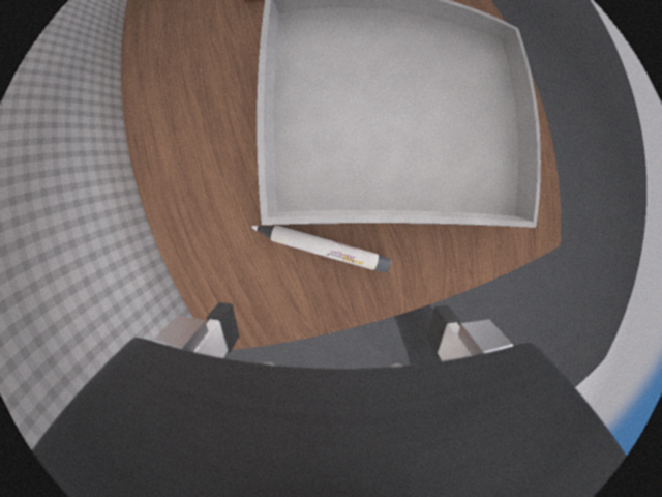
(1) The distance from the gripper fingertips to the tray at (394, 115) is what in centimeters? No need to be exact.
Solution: I estimate 20 cm.
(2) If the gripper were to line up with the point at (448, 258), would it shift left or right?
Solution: For the point at (448, 258), it's right.
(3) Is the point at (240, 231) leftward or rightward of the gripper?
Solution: My answer: left.
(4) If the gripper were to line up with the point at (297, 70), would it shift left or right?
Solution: Going by the photo, left.
